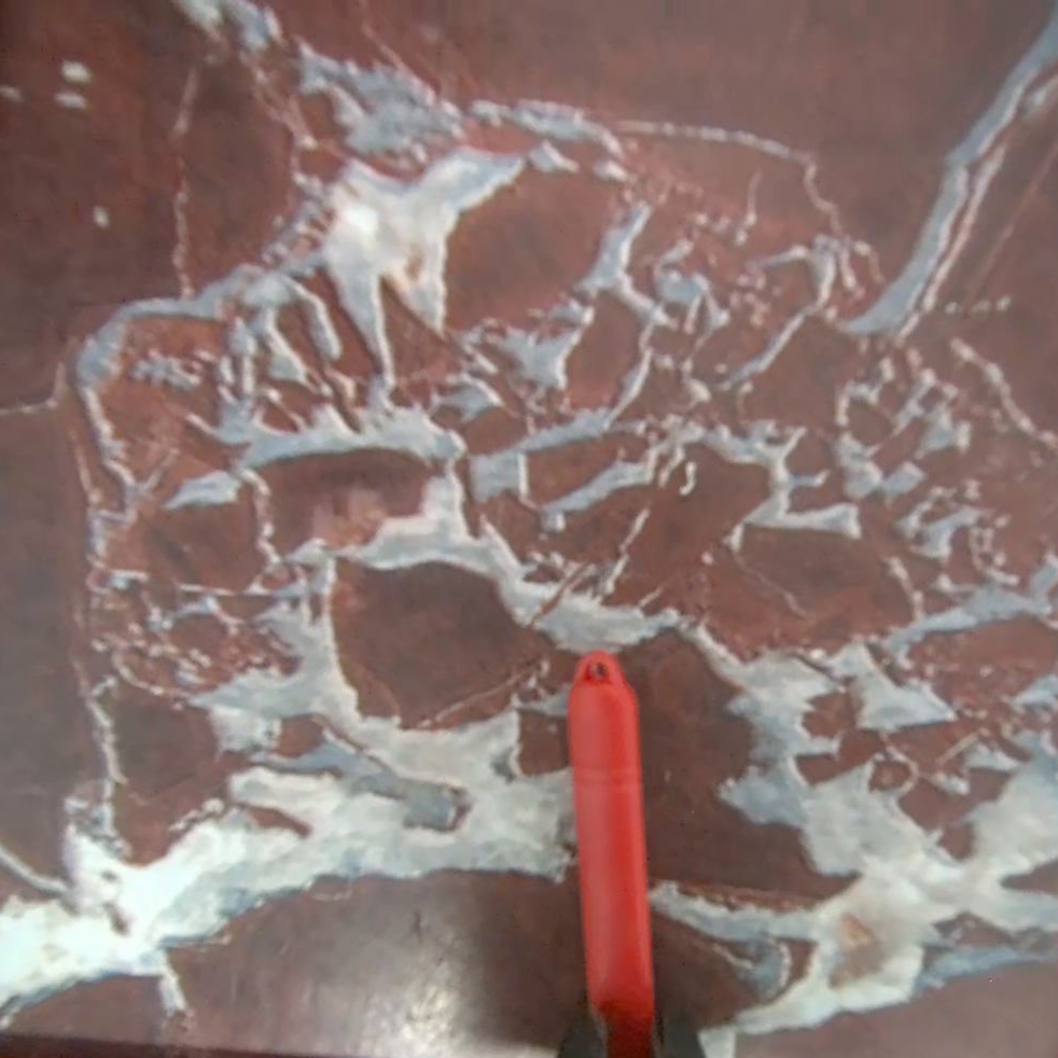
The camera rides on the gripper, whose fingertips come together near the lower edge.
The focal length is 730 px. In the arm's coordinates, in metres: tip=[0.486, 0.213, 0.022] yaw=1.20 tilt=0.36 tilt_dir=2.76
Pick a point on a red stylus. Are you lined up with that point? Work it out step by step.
Red stylus: at (603, 702)
Where the gripper would land: (629, 1033)
Offset right in the image ≈ -0.003 m
Offset up in the image ≈ 0.044 m
Image right, in the arm's axes = (cos(yaw), sin(yaw)) = (cos(1.20), sin(1.20)) = (0.362, 0.932)
Image up, in the arm's axes = (-sin(yaw), cos(yaw)) = (-0.932, 0.362)
Move = offset right × image right + offset up × image up = -0.003 × (0.362, 0.932) + 0.044 × (-0.932, 0.362) = (-0.042, 0.013) m
New position = tip + move = (0.486, 0.213) + (-0.042, 0.013) = (0.444, 0.226) m
Distance to move = √((-0.042)² + 0.013²) = 0.044 m
Lined up (within 0.02 m)? 0.044 ≥ 0.02, so no
